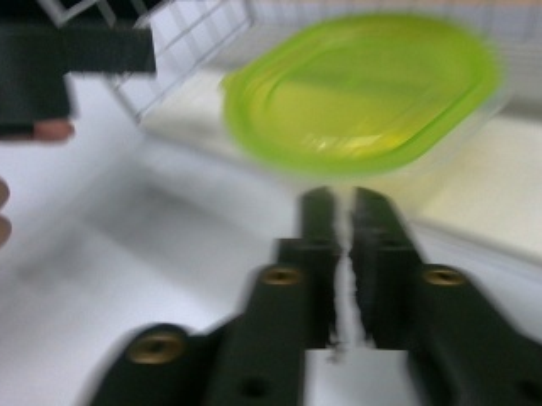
Tell me the distance from the viewpoint to the point at (214, 342). Report lengths in centimetres. No need to be exact.
=> around 7 centimetres
i need the depth for the point at (9, 100)
Report lengths in centimetres. No need to be exact.
=> around 15 centimetres
Looking at this photo, is the point at (158, 56) or the point at (31, 354) farther from where the picture was taken?
=> the point at (158, 56)
distance camera the point at (129, 281)
Report lengths in centimetres. No need to be exact.
=> around 22 centimetres
For this image, is the camera closer to the point at (537, 276) or not, when compared with the point at (105, 32)? (yes/no)
=> yes
What is the true 3D distance from the point at (158, 56) to the point at (214, 342), in centimetres? No need to be exact.
=> around 40 centimetres
